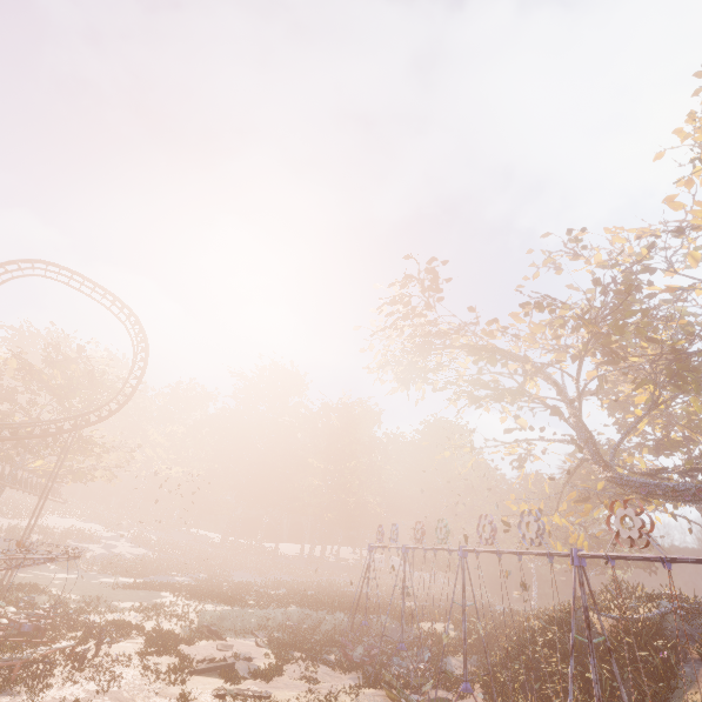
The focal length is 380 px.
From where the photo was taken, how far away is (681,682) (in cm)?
1313

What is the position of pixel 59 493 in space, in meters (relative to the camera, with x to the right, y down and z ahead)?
(-34.41, 16.99, 44.94)

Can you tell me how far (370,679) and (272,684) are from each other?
15.2 feet

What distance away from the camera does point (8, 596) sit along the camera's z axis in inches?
906

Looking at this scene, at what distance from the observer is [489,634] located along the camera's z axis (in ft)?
90.4

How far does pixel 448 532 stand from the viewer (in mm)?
16546

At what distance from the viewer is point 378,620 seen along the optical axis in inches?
1133

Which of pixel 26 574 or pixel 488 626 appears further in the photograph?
pixel 26 574

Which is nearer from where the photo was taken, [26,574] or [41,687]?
[41,687]

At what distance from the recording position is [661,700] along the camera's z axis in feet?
42.2

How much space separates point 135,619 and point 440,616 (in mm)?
23300

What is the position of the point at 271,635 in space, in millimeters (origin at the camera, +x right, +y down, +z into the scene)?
(-5266, 18984, 24585)

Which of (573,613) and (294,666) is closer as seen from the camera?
(573,613)

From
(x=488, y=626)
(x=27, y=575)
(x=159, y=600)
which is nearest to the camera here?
(x=488, y=626)

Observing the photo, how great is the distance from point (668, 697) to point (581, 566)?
864 centimetres

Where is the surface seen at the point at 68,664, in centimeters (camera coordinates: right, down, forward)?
(-1129, 1264, 1502)

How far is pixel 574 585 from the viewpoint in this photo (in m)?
9.64

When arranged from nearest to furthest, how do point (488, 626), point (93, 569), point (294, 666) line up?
point (294, 666) → point (488, 626) → point (93, 569)

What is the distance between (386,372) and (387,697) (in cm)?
2578

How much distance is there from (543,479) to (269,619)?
51105 millimetres

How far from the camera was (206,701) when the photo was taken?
549 inches

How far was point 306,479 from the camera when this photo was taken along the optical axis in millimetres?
74882

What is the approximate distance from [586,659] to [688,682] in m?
3.36
